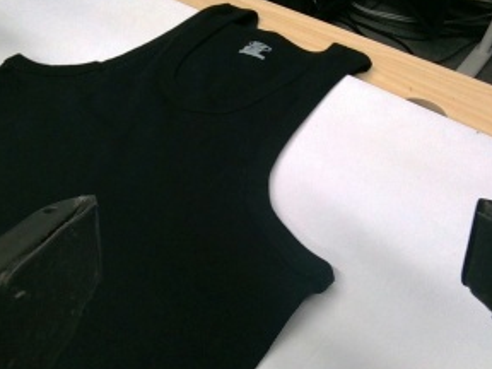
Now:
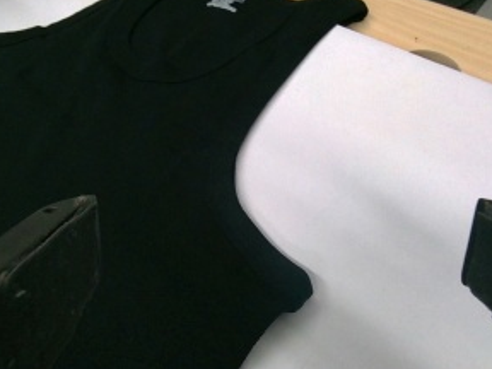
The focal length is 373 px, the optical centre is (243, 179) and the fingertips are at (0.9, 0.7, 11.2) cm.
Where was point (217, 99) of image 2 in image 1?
[252, 129]
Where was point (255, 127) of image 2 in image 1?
[284, 152]
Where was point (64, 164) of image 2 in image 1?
[124, 175]
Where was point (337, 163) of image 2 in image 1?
[350, 183]
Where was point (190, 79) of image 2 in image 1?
[228, 111]
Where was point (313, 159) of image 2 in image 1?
[331, 180]
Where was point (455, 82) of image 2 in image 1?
[443, 125]
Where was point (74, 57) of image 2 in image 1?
[128, 88]
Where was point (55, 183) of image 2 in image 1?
[118, 190]
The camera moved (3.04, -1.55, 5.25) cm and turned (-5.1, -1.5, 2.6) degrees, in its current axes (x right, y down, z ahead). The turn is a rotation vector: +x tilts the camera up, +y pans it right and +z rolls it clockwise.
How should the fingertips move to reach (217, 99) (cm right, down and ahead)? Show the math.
Same point in image 1: (252, 129)
Lens distortion: small
Without the rotation = (252, 129) rotated by (5.1, 1.5, -2.6) degrees = (259, 94)
Shift in x = 259 − 217 = 42 px
Pixels from centre = 259 − 243 = 16 px
Depth = (focal length × move right − pixels from centre × move ahead) ÷ shift = (373 × 3.04 − 16 × 5.25) ÷ 42 = (1133.92 − 84) ÷ 42 = 1049.92 ÷ 42 = 25.0 cm
Right of the camera = (x − centre x) × depth ÷ focal length = (217 − 243) × 25.0 ÷ 373 = -1.7 cm
Down from the camera = (y − centre y) × depth ÷ focal length = (99 − 179) × 25.0 ÷ 373 = -5.4 cm
From the fingertips = (right, down, depth) − fingertips = (-1.7, -5.4, 25.0) − (0.9, 0.7, 11.2) = (-2.6, -6.1, 13.8) cm
Between the fingers? no
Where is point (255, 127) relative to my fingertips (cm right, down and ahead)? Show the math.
Same point in image 1: (284, 152)
Lens distortion: small
Without the rotation = (284, 152) rotated by (5.1, 1.5, -2.6) degrees = (292, 116)
Shift in x = 292 − 255 = 37 px
Pixels from centre = 292 − 243 = 49 px
Depth = (focal length × move right − pixels from centre × move ahead) ÷ shift = (373 × 3.04 − 49 × 5.25) ÷ 37 = (1133.92 − 257.25) ÷ 37 = 876.67 ÷ 37 = 23.7 cm
Right of the camera = (x − centre x) × depth ÷ focal length = (255 − 243) × 23.7 ÷ 373 = 0.8 cm
Down from the camera = (y − centre y) × depth ÷ focal length = (127 − 179) × 23.7 ÷ 373 = -3.3 cm
From the fingertips = (right, down, depth) − fingertips = (0.8, -3.3, 23.7) − (0.9, 0.7, 11.2) = (-0.1, -4.0, 12.5) cm
Between the fingers? no
